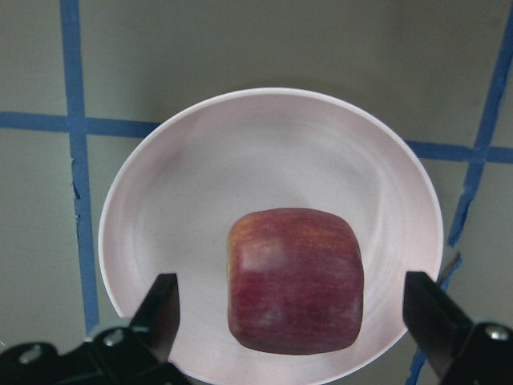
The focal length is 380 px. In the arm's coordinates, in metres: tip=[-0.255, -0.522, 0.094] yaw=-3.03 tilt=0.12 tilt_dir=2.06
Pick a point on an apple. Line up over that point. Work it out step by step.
Apple: at (296, 269)
Where the gripper would land: (288, 275)
Error right in the image ≈ 0.004 m
Error up in the image ≈ 0.002 m
Image right, in the arm's axes = (cos(yaw), sin(yaw)) = (cos(-3.03), sin(-3.03)) = (-0.994, -0.111)
Image up, in the arm's axes = (-sin(yaw), cos(yaw)) = (0.111, -0.994)
Move = error right × image right + error up × image up = 0.004 × (-0.994, -0.111) + 0.002 × (0.111, -0.994) = (-0.004, -0.002) m
Target = tip + move = (-0.255, -0.522) + (-0.004, -0.002) = (-0.259, -0.524) m
Distance to move = √((-0.004)² + (-0.002)²) = 0.004 m
Already lined up (within 0.02 m)? 0.004 < 0.02, so yes
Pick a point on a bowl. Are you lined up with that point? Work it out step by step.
Bowl: at (244, 151)
Where the gripper would land: (288, 275)
Error right in the image ≈ -0.020 m
Error up in the image ≈ 0.041 m
Image right, in the arm's axes = (cos(yaw), sin(yaw)) = (cos(-3.03), sin(-3.03)) = (-0.994, -0.111)
Image up, in the arm's axes = (-sin(yaw), cos(yaw)) = (0.111, -0.994)
Move = error right × image right + error up × image up = -0.020 × (-0.994, -0.111) + 0.041 × (0.111, -0.994) = (0.024, -0.039) m
Target = tip + move = (-0.255, -0.522) + (0.024, -0.039) = (-0.231, -0.561) m
Distance to move = √(0.024² + (-0.039)²) = 0.046 m
Lined up (within 0.02 m)? 0.046 ≥ 0.02, so no
